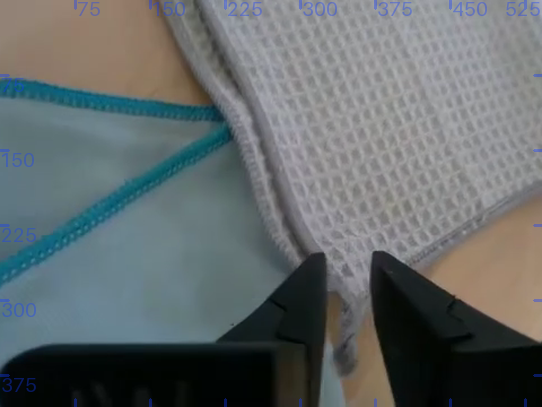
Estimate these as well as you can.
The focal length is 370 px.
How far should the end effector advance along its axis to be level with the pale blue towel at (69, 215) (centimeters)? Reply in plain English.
The pale blue towel at (69, 215) is 2.3 cm ahead.
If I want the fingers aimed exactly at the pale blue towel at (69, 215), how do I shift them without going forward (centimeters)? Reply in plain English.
The move is 9.5 cm to the left and 0.9 cm up.
